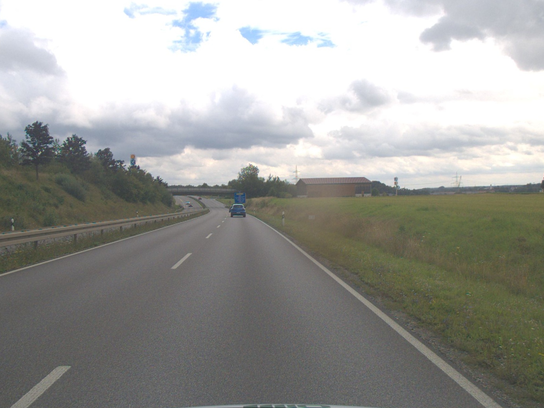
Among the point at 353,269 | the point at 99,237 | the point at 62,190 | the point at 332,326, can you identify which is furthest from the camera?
the point at 62,190

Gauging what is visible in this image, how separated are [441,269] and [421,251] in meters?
3.62

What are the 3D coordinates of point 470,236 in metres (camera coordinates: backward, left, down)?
(-18.13, -6.47, 1.00)

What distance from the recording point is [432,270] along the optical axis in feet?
48.6

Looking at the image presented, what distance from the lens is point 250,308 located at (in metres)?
8.02

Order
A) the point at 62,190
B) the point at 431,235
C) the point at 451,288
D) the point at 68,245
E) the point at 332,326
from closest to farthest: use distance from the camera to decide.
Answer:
the point at 332,326 < the point at 451,288 < the point at 68,245 < the point at 431,235 < the point at 62,190

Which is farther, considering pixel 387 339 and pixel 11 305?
pixel 11 305

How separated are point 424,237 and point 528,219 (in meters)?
3.69

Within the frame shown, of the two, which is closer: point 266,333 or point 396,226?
point 266,333

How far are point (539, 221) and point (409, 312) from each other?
13.7 m

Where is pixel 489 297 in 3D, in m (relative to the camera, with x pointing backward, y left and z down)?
(-10.51, -4.11, 1.68)

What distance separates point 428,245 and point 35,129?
212 ft

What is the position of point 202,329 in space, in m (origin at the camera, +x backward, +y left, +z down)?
(-6.64, 0.84, 1.45)

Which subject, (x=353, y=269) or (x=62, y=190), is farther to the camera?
(x=62, y=190)

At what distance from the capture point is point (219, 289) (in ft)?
32.3

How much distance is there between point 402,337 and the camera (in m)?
6.40

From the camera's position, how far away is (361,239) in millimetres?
26480

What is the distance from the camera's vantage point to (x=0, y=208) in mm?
48198

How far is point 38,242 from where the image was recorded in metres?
16.6

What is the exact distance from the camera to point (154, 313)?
760cm

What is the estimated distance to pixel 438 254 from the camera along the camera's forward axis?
16.9m

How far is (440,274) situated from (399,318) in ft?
22.0

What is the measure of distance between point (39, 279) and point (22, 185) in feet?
178
